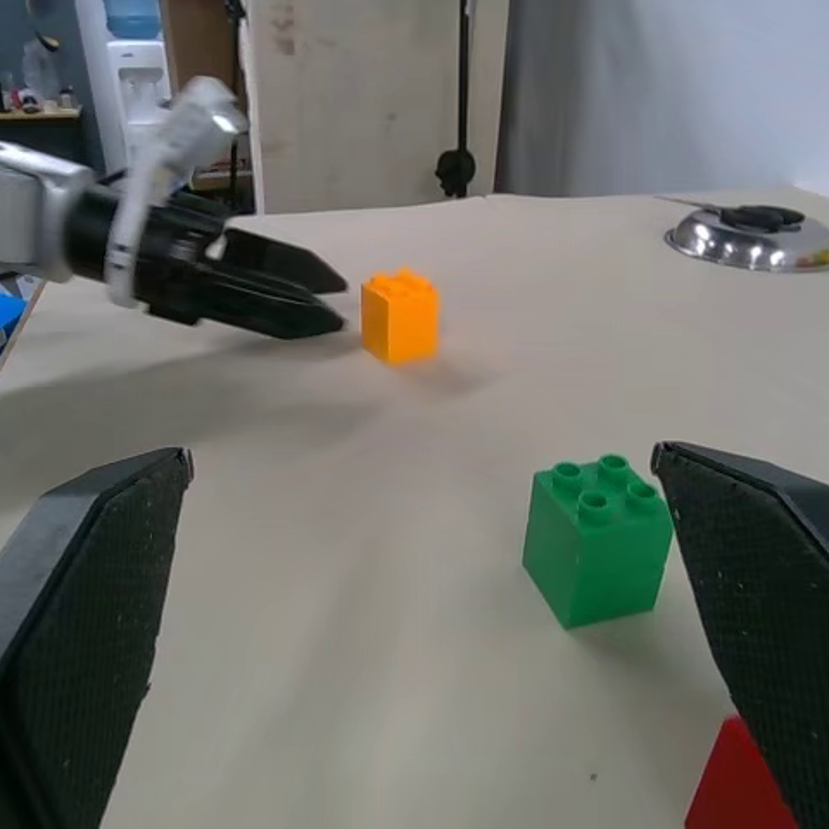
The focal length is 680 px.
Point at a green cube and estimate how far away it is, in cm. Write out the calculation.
Position in the image: (598, 525)
Endpoints: (580, 465), (614, 617)
Apparent size = √((614 - 580)² + (617 - 465)²) = 156 px
Physical size ≈ 4.9 cm
Depth = focal length × physical size / apparent size = 680 × 4.9 / 156 = 21.4 cm
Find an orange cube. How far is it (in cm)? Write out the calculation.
Position in the image: (398, 303)
Endpoints: (400, 270), (400, 363)
Apparent size = 363 - 270 = 93 px
Physical size ≈ 5.1 cm
Depth = focal length × physical size / apparent size = 680 × 5.1 / 93 = 37.3 cm
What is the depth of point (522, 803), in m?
0.162
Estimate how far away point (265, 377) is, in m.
0.370
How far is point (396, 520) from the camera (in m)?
0.258
